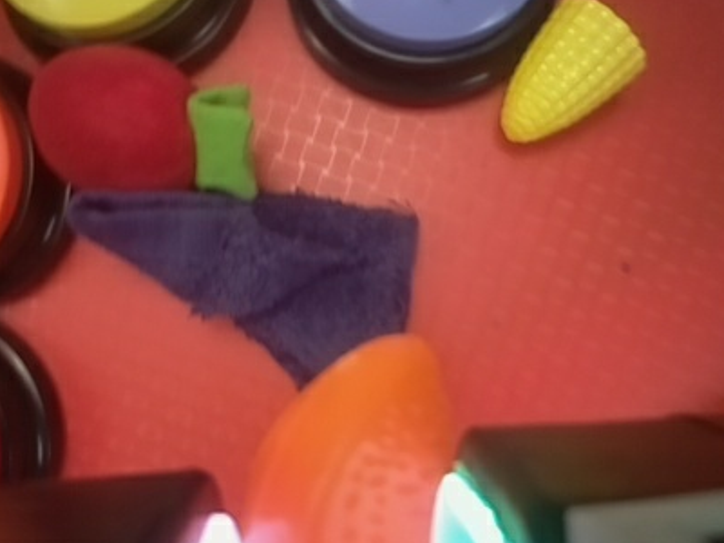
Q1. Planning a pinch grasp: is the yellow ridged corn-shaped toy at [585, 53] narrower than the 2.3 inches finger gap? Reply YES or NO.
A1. YES.

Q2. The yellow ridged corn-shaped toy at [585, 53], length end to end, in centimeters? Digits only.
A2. 4.4

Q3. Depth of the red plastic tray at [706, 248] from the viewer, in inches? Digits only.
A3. 7.7

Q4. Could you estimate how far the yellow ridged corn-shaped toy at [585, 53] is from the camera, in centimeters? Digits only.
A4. 16.7

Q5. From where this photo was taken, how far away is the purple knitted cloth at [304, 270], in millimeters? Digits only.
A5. 168

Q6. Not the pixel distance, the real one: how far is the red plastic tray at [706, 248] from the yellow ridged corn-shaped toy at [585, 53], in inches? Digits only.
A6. 3.2

